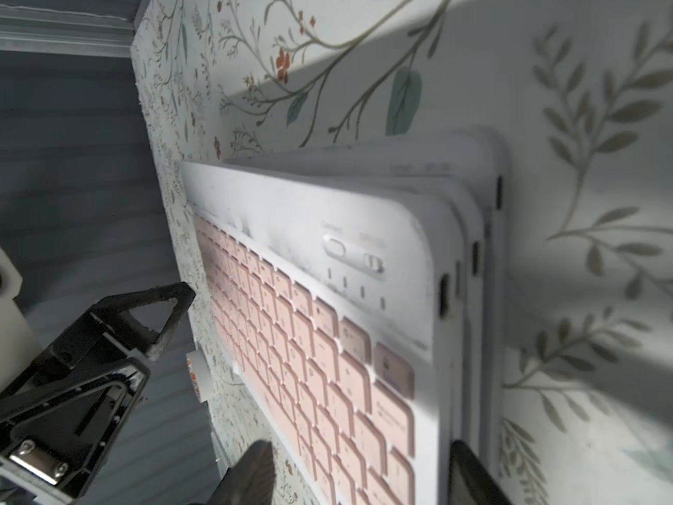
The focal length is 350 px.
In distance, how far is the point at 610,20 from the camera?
66 mm

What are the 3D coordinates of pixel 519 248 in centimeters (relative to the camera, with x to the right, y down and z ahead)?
(5.0, -0.1, 9.1)

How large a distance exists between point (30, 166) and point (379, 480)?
74.1cm

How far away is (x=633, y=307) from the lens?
71mm

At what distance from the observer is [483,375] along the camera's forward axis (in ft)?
0.338

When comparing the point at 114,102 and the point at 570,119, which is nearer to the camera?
the point at 570,119

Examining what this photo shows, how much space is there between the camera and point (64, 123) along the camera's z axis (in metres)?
0.619

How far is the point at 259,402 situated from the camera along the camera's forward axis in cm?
21.7

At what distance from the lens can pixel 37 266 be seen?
2.089ft

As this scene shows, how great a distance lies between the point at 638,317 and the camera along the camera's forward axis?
0.233 ft

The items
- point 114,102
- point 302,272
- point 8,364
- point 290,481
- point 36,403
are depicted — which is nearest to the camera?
point 302,272

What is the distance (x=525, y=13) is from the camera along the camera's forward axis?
0.258 feet

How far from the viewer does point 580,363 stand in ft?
0.273

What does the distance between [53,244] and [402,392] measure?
2.468 ft

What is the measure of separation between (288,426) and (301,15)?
0.178 meters

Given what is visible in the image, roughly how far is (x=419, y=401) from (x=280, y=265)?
0.080 metres

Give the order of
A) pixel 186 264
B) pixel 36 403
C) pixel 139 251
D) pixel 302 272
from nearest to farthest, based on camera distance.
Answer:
pixel 302 272, pixel 36 403, pixel 186 264, pixel 139 251

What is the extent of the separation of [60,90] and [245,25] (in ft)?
1.899

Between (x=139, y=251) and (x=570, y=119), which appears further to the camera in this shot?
(x=139, y=251)

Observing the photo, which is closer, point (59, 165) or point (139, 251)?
point (59, 165)

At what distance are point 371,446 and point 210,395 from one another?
2.044 feet

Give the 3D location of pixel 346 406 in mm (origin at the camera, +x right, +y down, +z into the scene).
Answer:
(3, 47, 112)

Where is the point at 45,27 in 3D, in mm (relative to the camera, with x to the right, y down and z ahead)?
(-429, -310, 557)
